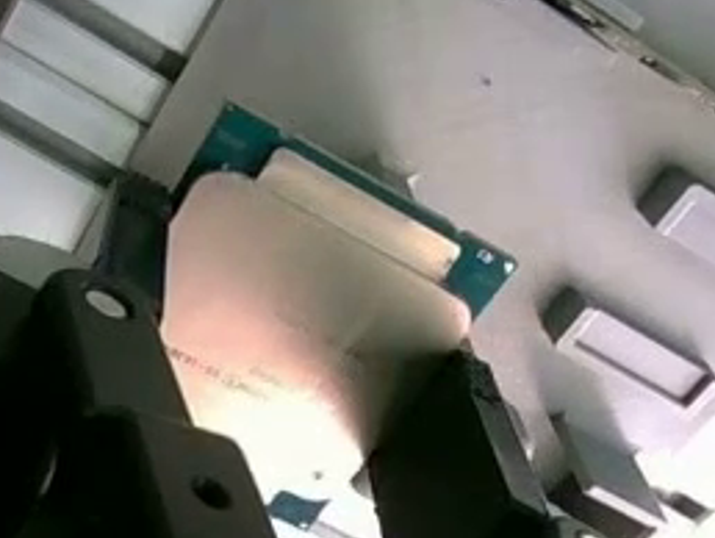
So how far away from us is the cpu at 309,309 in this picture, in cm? about 14.8 centimetres
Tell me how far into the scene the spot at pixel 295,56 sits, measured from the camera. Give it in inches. about 12.9 inches
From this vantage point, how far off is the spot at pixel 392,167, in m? about 0.345 metres
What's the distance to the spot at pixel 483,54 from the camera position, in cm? about 33.4 centimetres
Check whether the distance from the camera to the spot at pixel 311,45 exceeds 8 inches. yes
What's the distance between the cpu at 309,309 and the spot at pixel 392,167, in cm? about 20.1 centimetres
